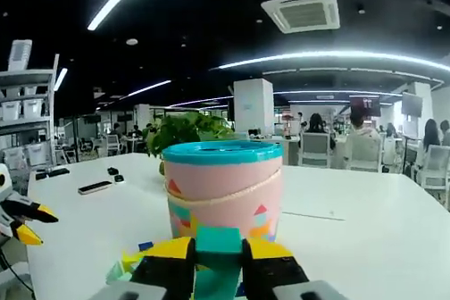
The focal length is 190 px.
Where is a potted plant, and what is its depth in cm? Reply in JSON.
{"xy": [193, 126], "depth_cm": 69.3}
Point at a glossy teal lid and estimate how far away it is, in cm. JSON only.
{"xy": [215, 153], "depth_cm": 22.8}
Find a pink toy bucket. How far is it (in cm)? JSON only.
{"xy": [223, 184], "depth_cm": 22.6}
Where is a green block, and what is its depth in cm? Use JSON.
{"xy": [219, 244], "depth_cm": 10.8}
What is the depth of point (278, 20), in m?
1.98
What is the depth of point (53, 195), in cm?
59.2
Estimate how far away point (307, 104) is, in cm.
534.1
